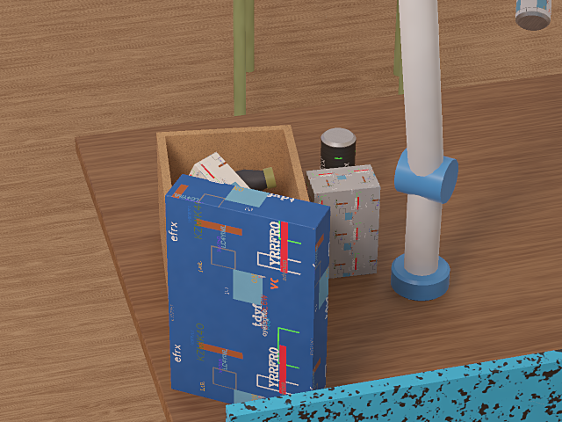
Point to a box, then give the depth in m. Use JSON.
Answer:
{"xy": [349, 216], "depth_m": 2.620}

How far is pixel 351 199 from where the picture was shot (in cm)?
260.4

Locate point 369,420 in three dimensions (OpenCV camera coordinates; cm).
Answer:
(9.6, 22.9, 198.6)

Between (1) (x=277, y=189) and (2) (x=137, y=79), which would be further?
(2) (x=137, y=79)

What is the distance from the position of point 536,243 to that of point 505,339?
248 mm

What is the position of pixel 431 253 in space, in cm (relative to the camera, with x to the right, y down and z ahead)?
(21.6, 6.1, 260.5)

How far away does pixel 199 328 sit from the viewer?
7.815 feet

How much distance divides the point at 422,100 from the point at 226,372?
44.5 centimetres

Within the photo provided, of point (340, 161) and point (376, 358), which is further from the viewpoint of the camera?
point (340, 161)

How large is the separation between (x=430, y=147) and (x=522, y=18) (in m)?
0.373

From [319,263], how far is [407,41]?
0.321 metres

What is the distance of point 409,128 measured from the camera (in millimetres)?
2476

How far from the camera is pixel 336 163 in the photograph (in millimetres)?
2751

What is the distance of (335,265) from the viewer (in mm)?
2663

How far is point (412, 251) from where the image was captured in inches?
102.57

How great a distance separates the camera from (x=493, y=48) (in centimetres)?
471.8

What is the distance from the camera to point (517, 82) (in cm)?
316.6

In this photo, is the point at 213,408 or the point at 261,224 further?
the point at 213,408
